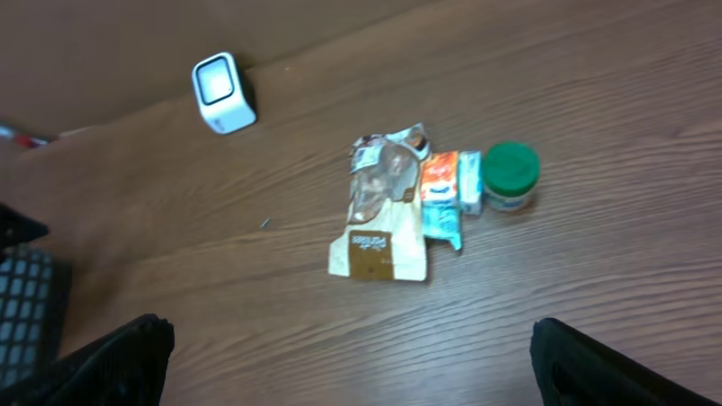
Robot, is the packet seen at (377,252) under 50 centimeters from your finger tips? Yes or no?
Yes
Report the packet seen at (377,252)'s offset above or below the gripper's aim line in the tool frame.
Down: 19.6 centimeters
